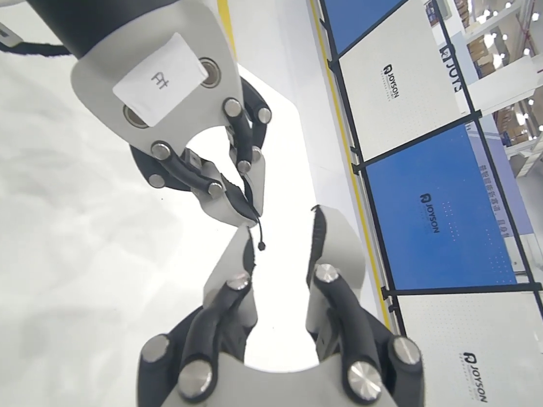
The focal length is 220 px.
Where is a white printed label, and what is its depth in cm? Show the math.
Location: (160, 82)
Edge pixels: (131, 108), (193, 51)
Size in the image = sqrt((193 - 131)**2 + (108 - 51)**2) = 84 px
Real size ~ 3.8 cm
Distance = focal length * real size / size in the image = 220 * 3.8 / 84 = 10.0 cm
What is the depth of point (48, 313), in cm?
19.7
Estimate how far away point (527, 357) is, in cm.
143.1
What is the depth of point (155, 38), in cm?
8.9
